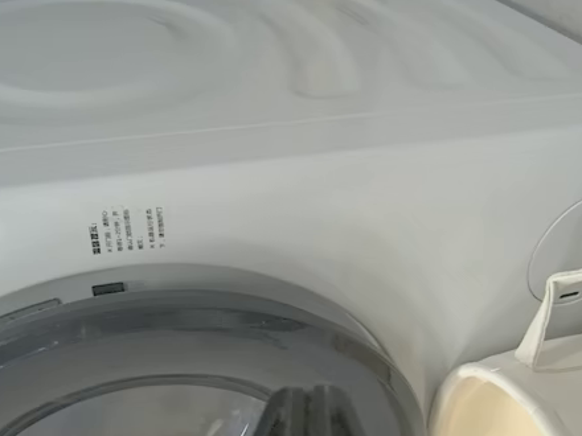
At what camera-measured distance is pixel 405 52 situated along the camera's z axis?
58.2 cm

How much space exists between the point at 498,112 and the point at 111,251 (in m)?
0.285

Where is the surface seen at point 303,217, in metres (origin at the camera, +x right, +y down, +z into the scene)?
(0.008, 0.001, 0.436)

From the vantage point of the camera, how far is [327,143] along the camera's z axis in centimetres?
44.0

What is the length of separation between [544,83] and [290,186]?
23.8 cm

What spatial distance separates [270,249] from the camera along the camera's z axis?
44.3cm

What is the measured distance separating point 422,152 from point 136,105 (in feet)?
0.699

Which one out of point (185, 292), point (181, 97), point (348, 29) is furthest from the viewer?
point (348, 29)

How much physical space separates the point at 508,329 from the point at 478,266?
7.7cm

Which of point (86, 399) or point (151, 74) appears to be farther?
point (151, 74)

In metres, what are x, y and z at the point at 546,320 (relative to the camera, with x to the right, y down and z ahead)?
(0.201, 0.081, 0.501)

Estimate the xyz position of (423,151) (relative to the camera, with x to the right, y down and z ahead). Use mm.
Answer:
(87, -43, 436)

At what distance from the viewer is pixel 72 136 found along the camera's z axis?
0.457 meters

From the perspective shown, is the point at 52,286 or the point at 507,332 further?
the point at 507,332

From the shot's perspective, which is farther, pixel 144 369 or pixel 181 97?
pixel 181 97

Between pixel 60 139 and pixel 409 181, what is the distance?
0.236 metres

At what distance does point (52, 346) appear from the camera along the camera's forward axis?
15.58 inches

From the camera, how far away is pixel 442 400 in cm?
53.5

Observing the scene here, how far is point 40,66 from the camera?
22.02 inches

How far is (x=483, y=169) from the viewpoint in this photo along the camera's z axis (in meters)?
0.445

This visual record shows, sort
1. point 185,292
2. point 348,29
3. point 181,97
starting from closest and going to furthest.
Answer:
point 185,292
point 181,97
point 348,29

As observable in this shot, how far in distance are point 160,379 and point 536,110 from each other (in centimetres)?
33.1

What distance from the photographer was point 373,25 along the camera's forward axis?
646mm
